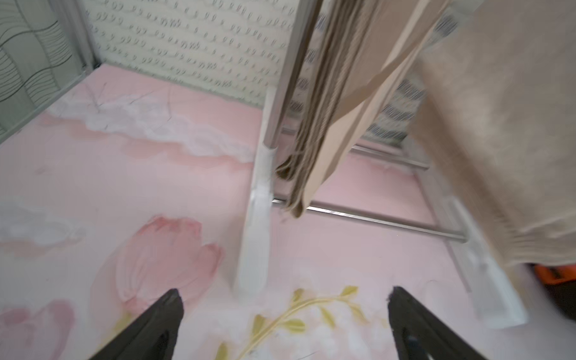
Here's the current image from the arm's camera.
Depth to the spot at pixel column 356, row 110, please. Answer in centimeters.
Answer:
17.6
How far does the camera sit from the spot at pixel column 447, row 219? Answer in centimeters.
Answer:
40.2
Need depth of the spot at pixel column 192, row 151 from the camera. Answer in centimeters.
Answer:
34.4
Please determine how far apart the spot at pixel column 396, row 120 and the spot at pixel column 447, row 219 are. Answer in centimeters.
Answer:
24.6
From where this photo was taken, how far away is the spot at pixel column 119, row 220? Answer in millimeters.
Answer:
254
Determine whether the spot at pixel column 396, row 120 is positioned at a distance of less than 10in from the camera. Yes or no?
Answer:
no
